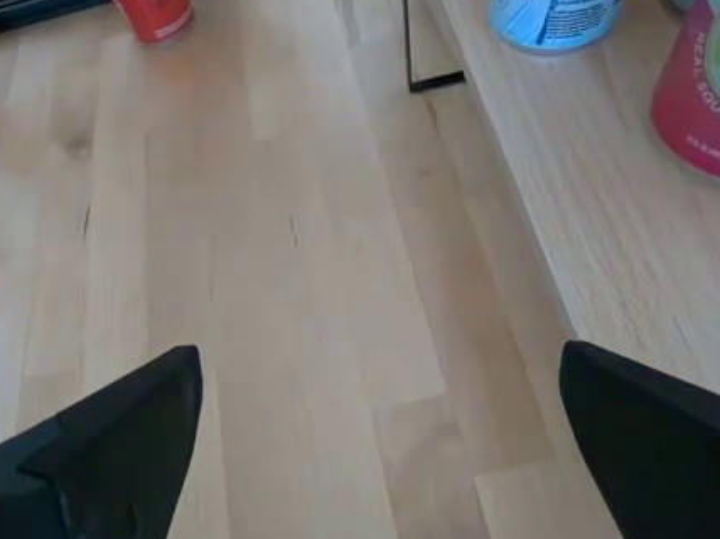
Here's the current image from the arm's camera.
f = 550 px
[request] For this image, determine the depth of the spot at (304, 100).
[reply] 17.9 in.
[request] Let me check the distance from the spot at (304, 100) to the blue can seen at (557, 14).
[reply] 10.2 in.
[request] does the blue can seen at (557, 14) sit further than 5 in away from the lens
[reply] Yep.
